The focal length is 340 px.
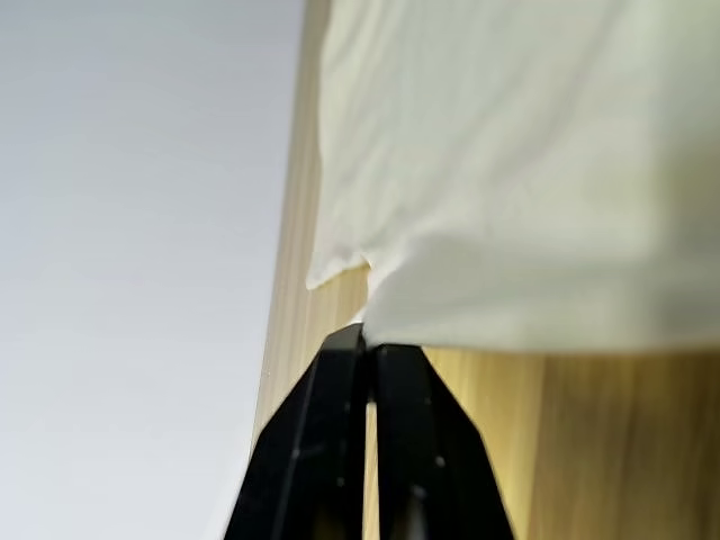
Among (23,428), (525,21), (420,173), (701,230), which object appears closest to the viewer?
(701,230)

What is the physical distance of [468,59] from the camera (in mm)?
170

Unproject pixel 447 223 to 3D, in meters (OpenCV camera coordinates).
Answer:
(0.040, -0.034, 0.167)

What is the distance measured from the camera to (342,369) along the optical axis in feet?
0.232

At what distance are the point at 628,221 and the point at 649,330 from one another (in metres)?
0.031

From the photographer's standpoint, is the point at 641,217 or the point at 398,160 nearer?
the point at 641,217

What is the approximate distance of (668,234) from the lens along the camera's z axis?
0.090 metres

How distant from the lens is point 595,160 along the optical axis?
0.344ft

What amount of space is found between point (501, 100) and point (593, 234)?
0.077 m

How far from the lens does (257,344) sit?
663 mm

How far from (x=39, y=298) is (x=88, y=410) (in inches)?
7.76

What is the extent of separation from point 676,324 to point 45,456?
0.807 m

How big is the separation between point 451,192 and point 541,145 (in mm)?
50

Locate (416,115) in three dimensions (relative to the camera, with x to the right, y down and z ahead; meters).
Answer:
(0.033, -0.113, 0.218)

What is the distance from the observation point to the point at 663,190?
91 millimetres

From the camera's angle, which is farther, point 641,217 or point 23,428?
point 23,428

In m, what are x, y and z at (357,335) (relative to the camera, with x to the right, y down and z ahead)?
(-0.002, 0.011, 0.085)

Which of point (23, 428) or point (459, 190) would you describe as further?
point (23, 428)

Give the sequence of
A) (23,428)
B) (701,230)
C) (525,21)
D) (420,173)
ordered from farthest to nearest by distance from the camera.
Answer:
(23,428), (420,173), (525,21), (701,230)

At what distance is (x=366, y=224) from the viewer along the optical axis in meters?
0.265

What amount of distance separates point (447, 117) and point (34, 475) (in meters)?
0.795

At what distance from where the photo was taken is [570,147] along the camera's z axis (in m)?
0.113

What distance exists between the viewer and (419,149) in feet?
0.696
